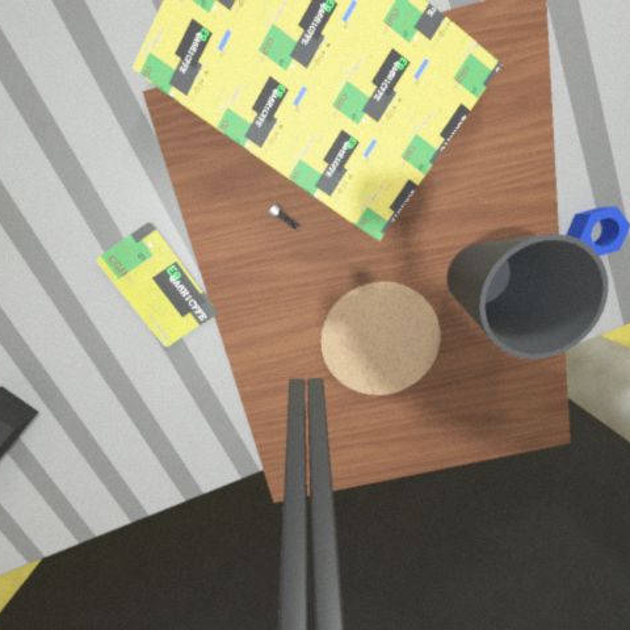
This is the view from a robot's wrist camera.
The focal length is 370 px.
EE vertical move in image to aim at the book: up
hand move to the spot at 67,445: left by 8 inches; down by 8 inches; forward by 7 inches
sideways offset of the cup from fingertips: right by 6 inches
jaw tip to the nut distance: 12 inches
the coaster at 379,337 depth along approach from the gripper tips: 7 inches
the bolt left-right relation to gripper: left
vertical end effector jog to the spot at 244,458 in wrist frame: down by 8 inches
